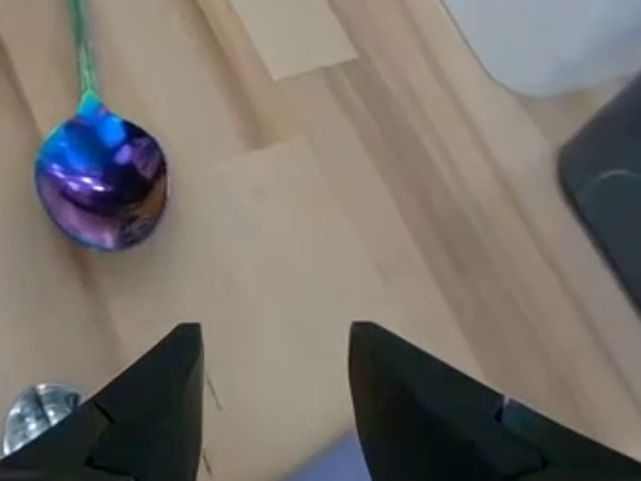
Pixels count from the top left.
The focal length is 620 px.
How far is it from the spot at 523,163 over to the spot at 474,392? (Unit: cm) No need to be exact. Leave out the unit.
20
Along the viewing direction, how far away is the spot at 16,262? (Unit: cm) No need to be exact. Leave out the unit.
19
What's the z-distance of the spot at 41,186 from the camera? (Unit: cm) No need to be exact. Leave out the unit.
18
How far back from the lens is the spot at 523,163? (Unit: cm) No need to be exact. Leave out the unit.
27
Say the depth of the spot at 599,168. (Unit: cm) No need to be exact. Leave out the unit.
25
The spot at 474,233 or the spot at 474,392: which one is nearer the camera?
spot at 474,392
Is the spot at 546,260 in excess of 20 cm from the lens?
yes
